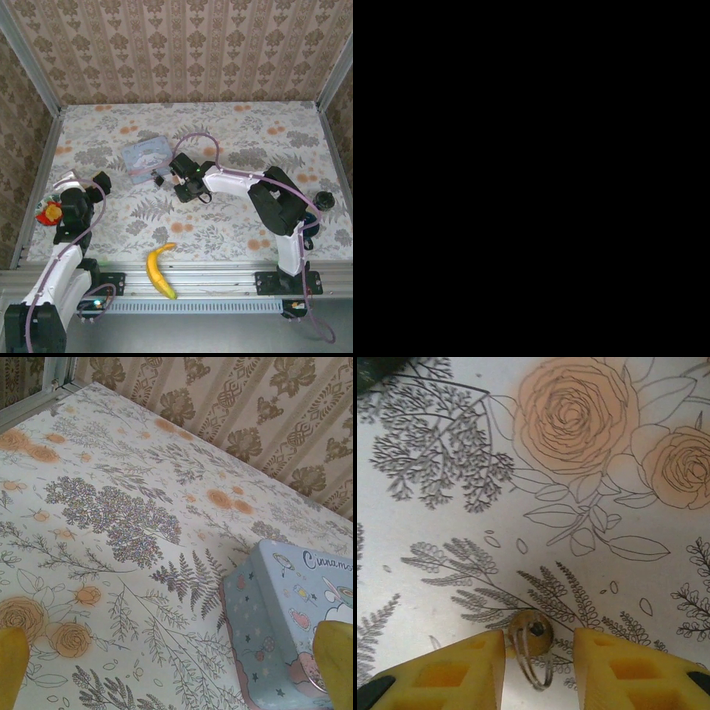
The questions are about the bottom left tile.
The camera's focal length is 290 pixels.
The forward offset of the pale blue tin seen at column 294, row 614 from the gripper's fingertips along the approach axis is 9.9 centimeters.
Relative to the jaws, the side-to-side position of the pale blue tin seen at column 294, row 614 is 9.7 centimeters to the right.
